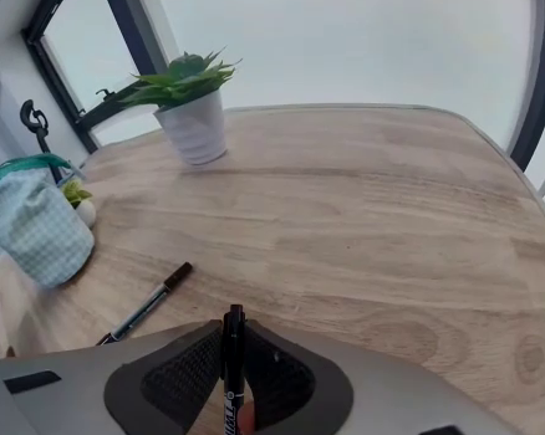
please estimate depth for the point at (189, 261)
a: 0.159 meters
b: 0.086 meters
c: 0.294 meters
a
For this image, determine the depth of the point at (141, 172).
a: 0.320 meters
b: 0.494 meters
a
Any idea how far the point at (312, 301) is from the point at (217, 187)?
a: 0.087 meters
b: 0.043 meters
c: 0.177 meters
c
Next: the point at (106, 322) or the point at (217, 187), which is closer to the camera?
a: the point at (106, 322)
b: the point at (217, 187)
a
